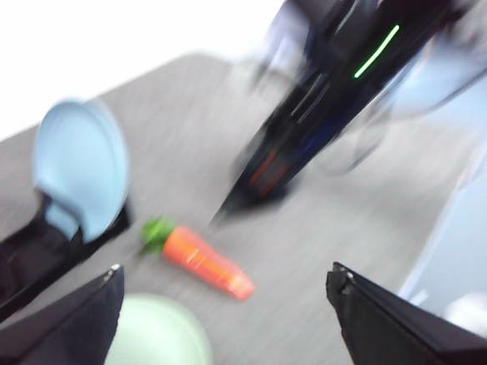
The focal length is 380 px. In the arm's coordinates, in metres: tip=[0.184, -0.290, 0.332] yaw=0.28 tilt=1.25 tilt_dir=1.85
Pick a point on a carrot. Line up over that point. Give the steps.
Carrot: at (205, 260)
Spot straight below the gripper: below the picture
Gap right in the picture ≈ -0.035 m
Gap up in the picture ≈ 0.267 m
Picture right, in the arm's axes = (cos(yaw), sin(yaw)) = (cos(0.28), sin(0.28)) = (0.961, 0.276)
Picture up, in the arm's axes = (-sin(yaw), cos(yaw)) = (-0.276, 0.961)
Move = gap right × picture right + gap up × picture up = -0.035 × (0.961, 0.276) + 0.267 × (-0.276, 0.961) = (-0.107, 0.247) m
Target = tip + move = (0.184, -0.290) + (-0.107, 0.247) = (0.077, -0.043) m
Length of the move = √((-0.107)² + 0.247²) = 0.269 m
Already lined up (within 0.02 m)? 0.269 ≥ 0.02, so no
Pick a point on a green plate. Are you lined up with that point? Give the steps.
Green plate: at (155, 353)
Spot straight below the gripper: below the picture
Gap right in the picture ≈ -0.090 m
Gap up in the picture ≈ 0.146 m
Picture right, in the arm's axes = (cos(yaw), sin(yaw)) = (cos(0.28), sin(0.28)) = (0.961, 0.276)
Picture up, in the arm's axes = (-sin(yaw), cos(yaw)) = (-0.276, 0.961)
Move = gap right × picture right + gap up × picture up = -0.090 × (0.961, 0.276) + 0.146 × (-0.276, 0.961) = (-0.127, 0.115) m
Target = tip + move = (0.184, -0.290) + (-0.127, 0.115) = (0.057, -0.175) m
Length of the move = √((-0.127)² + 0.115²) = 0.171 m
Lined up (within 0.02 m)? 0.171 ≥ 0.02, so no
